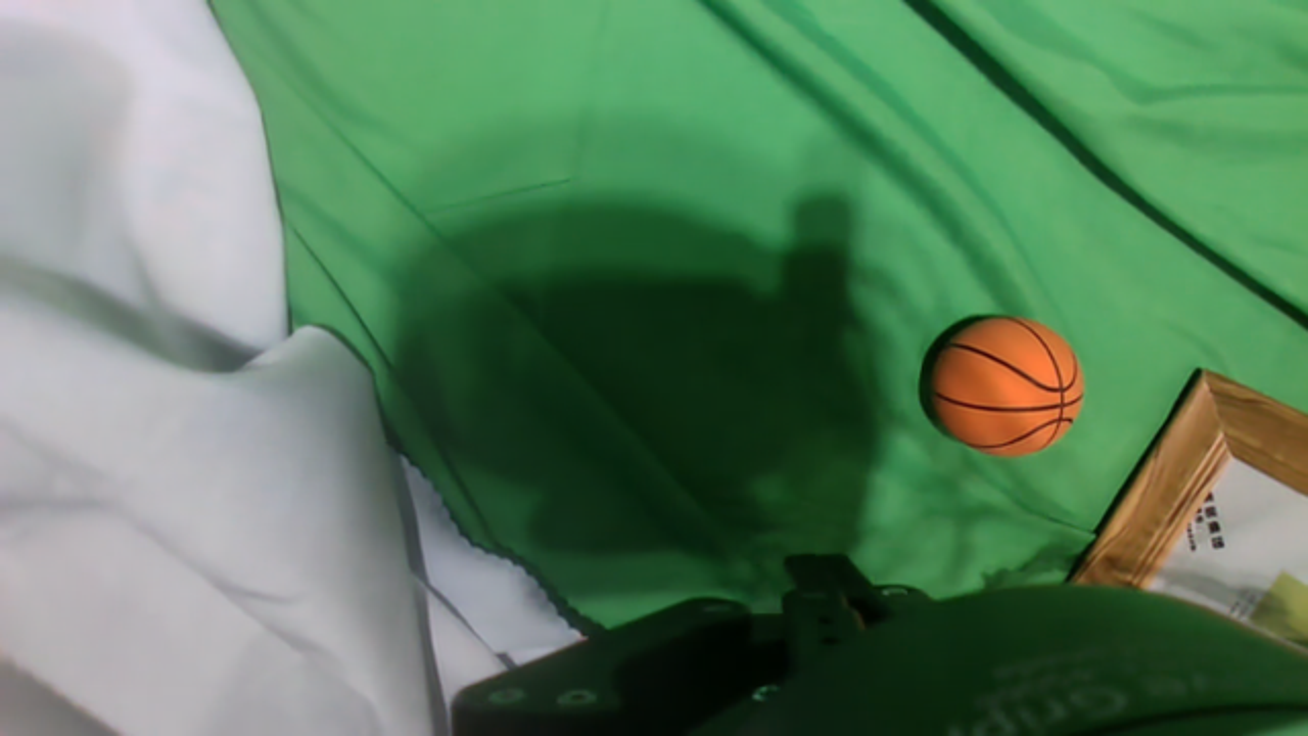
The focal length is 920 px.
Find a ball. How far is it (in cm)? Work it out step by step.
Pixel: (1006, 375)
Endpoints: (1007, 317), (1007, 456)
Apparent span = 456 - 317 = 139 px
True span: about 5.9 cm
Distance from the camera = focal length * true span / apparent span = 920 * 5.9 / 139 = 39.1 cm
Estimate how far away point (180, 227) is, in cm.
35.7
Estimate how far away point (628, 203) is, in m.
0.392
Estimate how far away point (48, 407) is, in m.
0.277
